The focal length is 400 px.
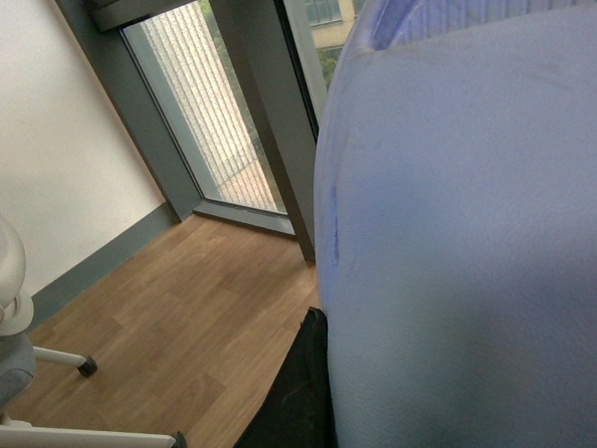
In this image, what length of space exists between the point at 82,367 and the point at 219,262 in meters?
0.512

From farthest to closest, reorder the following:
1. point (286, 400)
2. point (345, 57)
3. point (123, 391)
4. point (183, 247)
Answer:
1. point (183, 247)
2. point (123, 391)
3. point (345, 57)
4. point (286, 400)

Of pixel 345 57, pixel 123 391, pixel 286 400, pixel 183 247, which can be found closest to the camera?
pixel 286 400

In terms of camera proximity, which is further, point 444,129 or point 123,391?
point 123,391

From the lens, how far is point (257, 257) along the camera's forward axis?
4.397 feet

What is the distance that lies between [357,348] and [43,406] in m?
1.266

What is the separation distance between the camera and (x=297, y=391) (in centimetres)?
6.8

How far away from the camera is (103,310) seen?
132.8cm

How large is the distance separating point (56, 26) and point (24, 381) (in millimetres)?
1018

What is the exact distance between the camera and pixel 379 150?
78mm

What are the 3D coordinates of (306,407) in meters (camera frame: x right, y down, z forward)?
(0.001, 0.030, 0.065)

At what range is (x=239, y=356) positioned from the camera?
98.8 cm

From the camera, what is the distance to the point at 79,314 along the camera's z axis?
1.347 metres

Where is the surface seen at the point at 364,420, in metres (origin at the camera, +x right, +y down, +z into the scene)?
(0.011, 0.033, 0.065)

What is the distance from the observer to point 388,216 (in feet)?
0.241

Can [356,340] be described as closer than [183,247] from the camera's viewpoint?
Yes

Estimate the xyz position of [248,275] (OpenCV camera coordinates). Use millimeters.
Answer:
(-157, 164, 1263)

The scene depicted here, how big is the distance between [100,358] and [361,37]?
4.128 feet

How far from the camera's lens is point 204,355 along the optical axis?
1022 millimetres

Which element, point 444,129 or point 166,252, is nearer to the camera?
point 444,129

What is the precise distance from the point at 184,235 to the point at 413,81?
1624 mm

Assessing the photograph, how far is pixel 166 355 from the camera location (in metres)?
1.058
